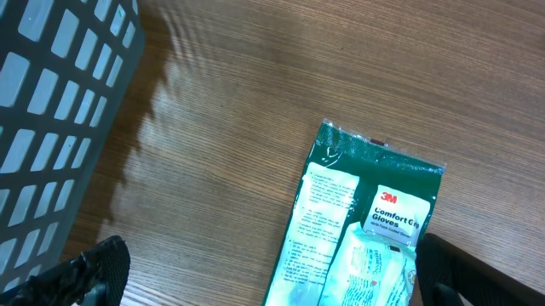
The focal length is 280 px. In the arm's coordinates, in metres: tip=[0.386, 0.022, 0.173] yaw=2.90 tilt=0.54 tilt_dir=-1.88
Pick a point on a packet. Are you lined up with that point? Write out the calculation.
Packet: pixel (366, 196)
Going straight down, the gripper lands at: (265, 202)
Gap right in the picture: about 0.099 m
Gap up in the picture: about 0.007 m
Picture right, in the arm's axes = (cos(yaw), sin(yaw)) = (cos(2.90), sin(2.90)) = (-0.971, 0.239)
Picture up, in the arm's axes = (-sin(yaw), cos(yaw)) = (-0.239, -0.971)
Move = gap right * picture right + gap up * picture up = 0.099 * (-0.971, 0.239) + 0.007 * (-0.239, -0.971) = (-0.098, 0.017) m
Target = tip + move = (0.386, 0.022) + (-0.098, 0.017) = (0.288, 0.039) m
Length of the move = sqrt((-0.098)^2 + 0.017^2) = 0.099 m
Lined up (within 0.02 m)? 0.099 >= 0.02, so no
